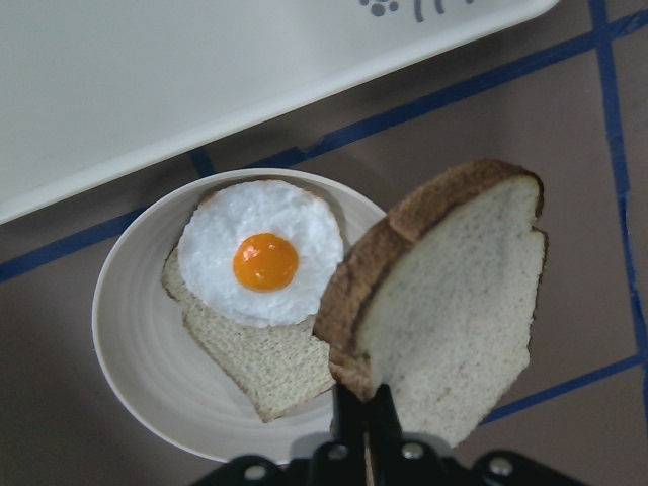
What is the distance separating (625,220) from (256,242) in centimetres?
24.8

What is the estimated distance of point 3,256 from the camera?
10.78 inches

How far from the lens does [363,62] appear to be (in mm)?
260

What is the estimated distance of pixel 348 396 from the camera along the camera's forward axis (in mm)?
146

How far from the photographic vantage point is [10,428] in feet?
1.02

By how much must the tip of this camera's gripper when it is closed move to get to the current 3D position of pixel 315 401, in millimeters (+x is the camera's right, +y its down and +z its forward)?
(-19, 52, 167)

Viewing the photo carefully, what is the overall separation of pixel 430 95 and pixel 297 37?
83 millimetres

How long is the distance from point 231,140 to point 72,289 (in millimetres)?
133

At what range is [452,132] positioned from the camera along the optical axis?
0.927 ft

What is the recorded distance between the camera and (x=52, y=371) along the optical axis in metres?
0.30

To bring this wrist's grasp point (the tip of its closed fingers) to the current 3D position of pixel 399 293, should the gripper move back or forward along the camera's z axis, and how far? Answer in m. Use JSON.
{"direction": "back", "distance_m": 0.031}

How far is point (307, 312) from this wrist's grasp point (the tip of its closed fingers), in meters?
0.12

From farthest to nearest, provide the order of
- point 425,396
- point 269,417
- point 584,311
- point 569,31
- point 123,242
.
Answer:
1. point 584,311
2. point 269,417
3. point 569,31
4. point 123,242
5. point 425,396

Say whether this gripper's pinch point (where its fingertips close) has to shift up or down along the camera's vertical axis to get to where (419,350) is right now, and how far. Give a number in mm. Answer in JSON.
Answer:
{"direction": "up", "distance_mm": 24}

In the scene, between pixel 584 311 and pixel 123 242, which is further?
pixel 584 311

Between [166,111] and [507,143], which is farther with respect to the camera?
[507,143]

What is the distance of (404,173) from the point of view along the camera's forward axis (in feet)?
0.94

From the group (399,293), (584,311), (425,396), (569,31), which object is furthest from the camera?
(584,311)

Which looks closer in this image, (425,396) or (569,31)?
(425,396)

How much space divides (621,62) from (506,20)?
0.08m

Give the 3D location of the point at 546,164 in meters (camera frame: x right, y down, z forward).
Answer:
(0.139, -0.050, 0.297)

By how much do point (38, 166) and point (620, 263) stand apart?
37.4 cm

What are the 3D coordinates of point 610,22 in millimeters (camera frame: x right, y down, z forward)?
(166, -129, 273)

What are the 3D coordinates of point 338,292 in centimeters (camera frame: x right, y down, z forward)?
(0.3, 1.3, 12.9)

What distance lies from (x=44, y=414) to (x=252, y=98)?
24.9 centimetres

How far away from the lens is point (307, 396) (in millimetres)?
308

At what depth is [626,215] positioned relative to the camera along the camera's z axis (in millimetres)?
316
